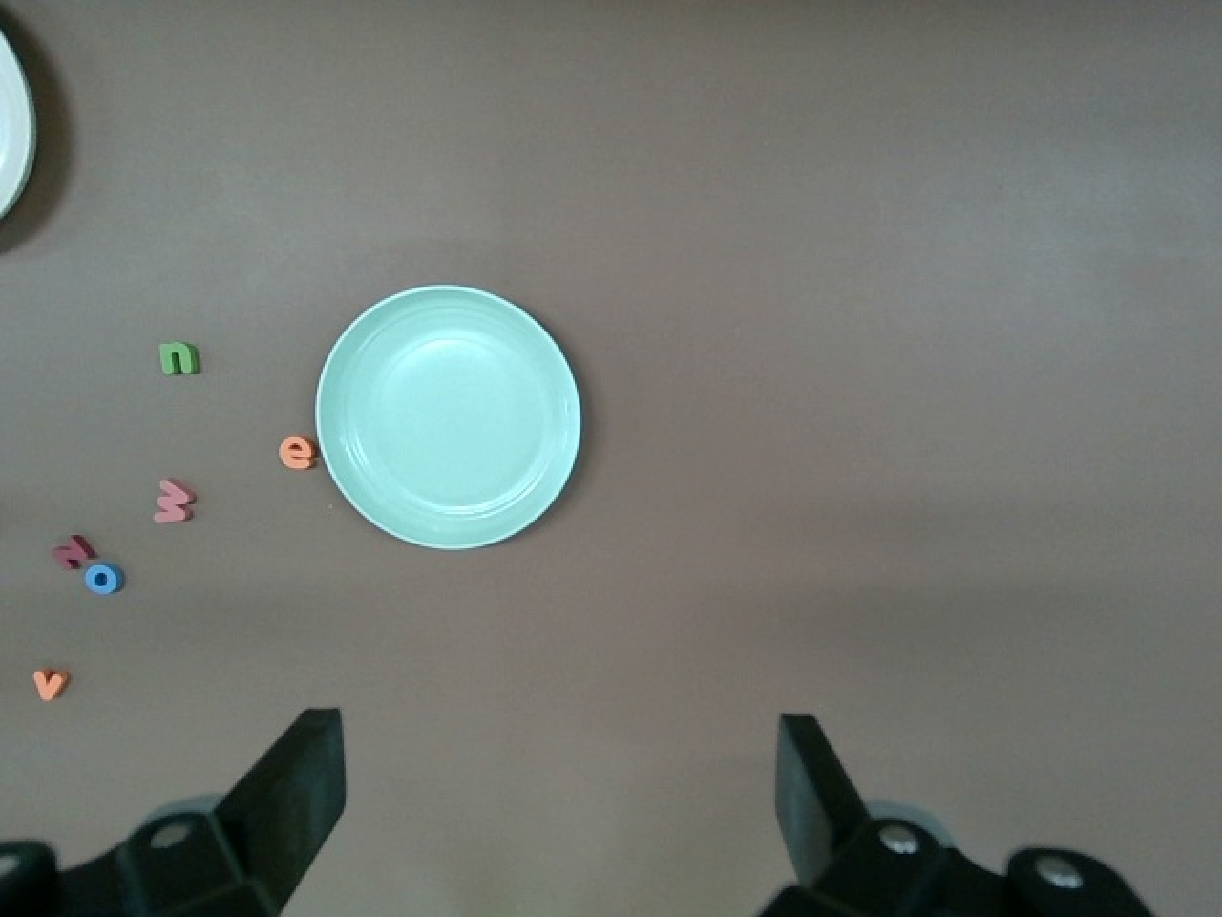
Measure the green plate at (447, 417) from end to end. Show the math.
True size ≈ 20.0 cm
Edges: (316, 417), (581, 417)
Apparent size = 581 - 316 = 265 px
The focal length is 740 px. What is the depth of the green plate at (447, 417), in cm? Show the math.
Depth = focal length × true size / apparent size = 740 × 20.0 / 265 = 55.8 cm
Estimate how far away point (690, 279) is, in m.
0.56
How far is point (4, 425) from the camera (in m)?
0.58
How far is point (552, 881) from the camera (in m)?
0.65
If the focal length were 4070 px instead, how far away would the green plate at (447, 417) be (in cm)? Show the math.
Depth = focal length × true size / apparent size = 4070 × 20.0 / 265 = 307.2 cm
